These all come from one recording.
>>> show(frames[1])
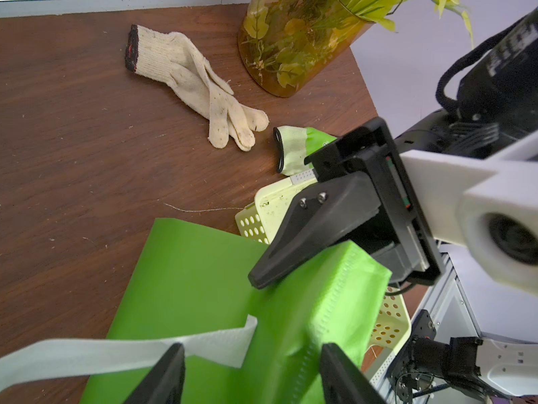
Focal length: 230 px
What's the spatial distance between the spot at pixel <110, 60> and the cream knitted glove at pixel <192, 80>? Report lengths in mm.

103 mm

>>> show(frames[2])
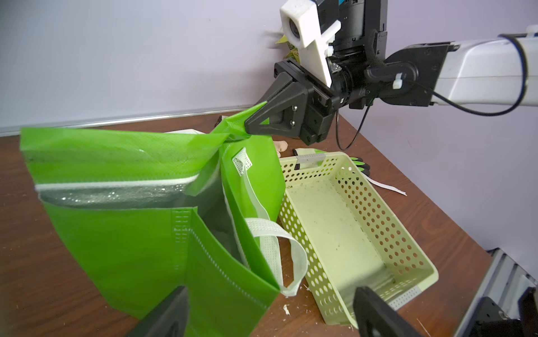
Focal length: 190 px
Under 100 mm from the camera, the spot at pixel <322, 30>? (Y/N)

N

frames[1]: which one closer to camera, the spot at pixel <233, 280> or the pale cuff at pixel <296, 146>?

The spot at pixel <233, 280>

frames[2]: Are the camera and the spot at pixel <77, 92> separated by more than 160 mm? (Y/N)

Y

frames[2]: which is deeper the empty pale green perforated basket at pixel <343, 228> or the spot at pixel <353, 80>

The empty pale green perforated basket at pixel <343, 228>

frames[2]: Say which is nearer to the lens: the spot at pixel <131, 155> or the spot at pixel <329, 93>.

The spot at pixel <131, 155>

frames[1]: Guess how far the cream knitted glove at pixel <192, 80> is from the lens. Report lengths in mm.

329 mm

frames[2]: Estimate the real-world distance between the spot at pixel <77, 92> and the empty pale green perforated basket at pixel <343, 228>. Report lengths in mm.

654 mm

